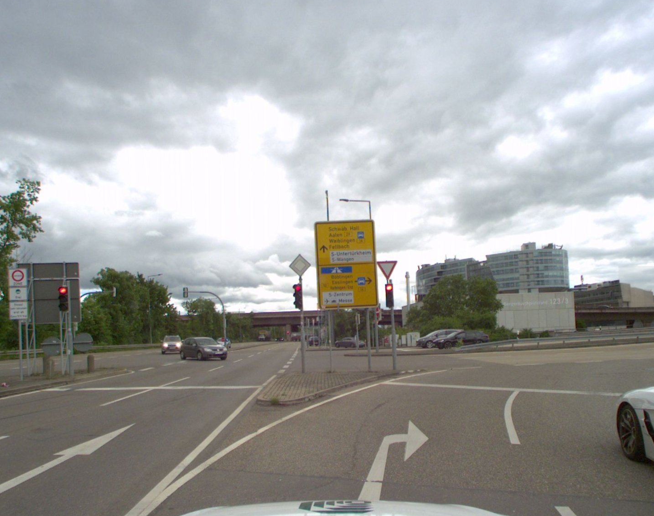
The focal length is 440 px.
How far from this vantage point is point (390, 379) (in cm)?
1341

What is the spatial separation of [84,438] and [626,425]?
748cm

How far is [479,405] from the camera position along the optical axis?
867cm

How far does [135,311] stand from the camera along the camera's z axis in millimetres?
59023

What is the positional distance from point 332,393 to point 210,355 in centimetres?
1780

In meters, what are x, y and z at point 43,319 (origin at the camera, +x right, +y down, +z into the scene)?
(-11.04, 2.41, 17.11)

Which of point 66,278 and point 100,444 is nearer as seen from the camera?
point 100,444

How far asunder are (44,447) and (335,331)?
6763 centimetres

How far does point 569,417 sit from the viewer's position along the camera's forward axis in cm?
720

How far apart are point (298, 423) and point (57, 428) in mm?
4140

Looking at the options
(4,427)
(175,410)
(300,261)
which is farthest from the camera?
(300,261)

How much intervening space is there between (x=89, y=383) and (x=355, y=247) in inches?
415

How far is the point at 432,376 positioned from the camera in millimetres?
14213

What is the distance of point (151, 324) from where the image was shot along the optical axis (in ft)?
221

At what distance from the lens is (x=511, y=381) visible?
12412 mm

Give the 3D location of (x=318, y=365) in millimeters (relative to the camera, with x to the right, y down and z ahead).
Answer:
(-432, 5281, 21373)

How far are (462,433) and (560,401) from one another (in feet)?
12.4

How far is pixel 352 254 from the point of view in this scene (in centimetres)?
1676

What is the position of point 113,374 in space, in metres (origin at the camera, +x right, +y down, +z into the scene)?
(-8.60, 4.64, 17.35)

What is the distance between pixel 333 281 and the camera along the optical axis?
16523mm

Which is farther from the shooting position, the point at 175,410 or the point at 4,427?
the point at 175,410

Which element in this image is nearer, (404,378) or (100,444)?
(100,444)

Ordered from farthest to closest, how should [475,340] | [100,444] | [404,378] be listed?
[475,340] > [404,378] > [100,444]
